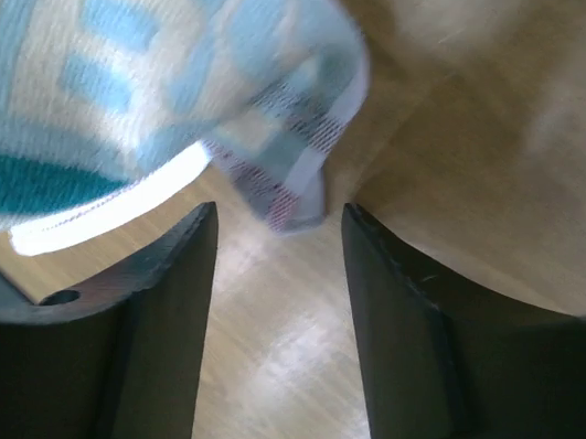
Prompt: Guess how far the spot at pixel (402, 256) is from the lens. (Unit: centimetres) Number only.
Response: 9.8

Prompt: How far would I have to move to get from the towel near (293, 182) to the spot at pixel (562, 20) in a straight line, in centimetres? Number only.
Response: 9.1

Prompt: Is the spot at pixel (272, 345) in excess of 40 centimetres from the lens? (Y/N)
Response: N

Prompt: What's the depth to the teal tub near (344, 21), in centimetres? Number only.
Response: Not in view

